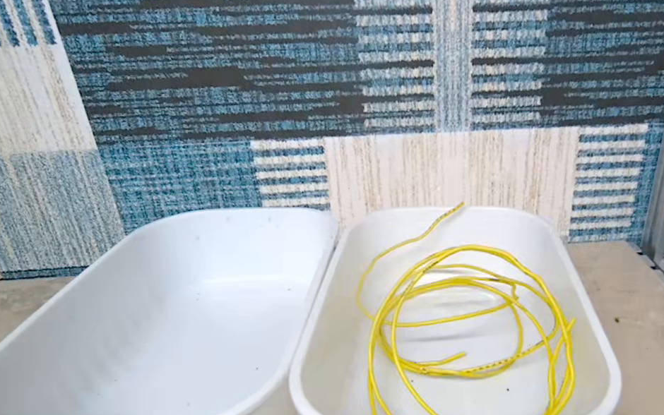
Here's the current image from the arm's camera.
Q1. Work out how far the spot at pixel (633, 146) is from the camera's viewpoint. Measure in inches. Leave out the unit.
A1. 17.7

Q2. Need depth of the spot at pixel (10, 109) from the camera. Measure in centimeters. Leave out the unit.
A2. 52.1

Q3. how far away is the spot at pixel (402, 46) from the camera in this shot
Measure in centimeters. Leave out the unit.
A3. 45.6

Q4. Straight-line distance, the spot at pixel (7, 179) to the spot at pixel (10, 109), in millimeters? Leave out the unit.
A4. 65

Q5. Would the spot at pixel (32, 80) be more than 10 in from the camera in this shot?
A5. yes

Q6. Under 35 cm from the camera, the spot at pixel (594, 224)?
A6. no

